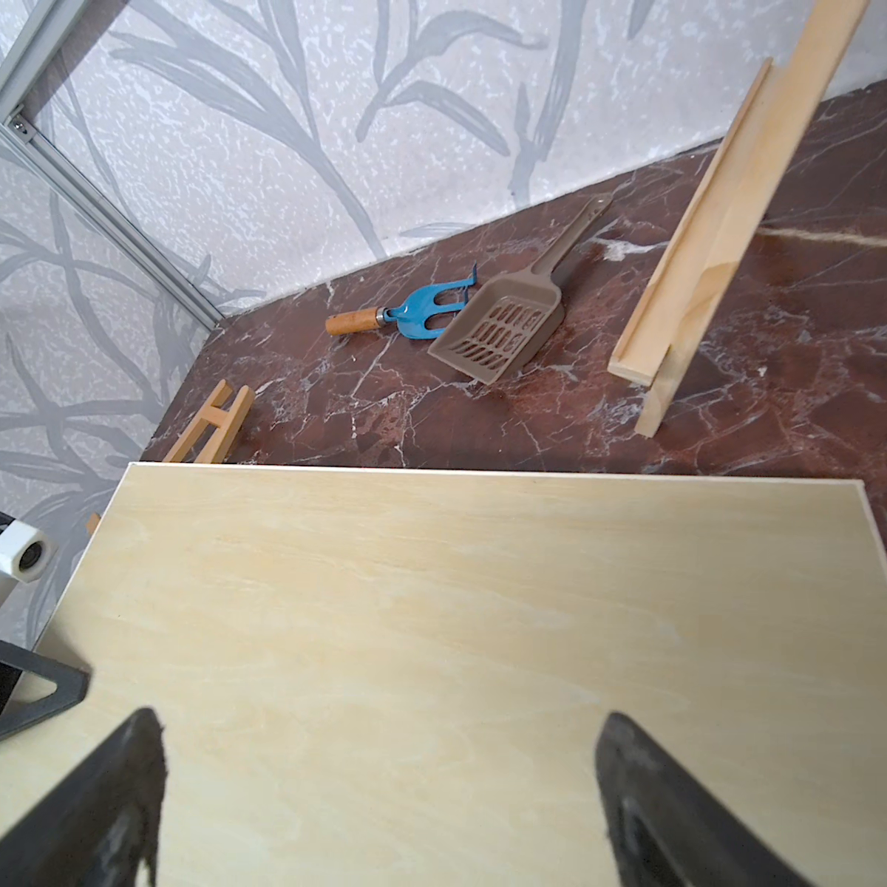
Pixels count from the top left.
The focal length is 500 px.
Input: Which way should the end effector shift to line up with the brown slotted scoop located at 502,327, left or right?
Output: right
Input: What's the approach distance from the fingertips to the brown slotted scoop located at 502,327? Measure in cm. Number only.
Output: 37.6
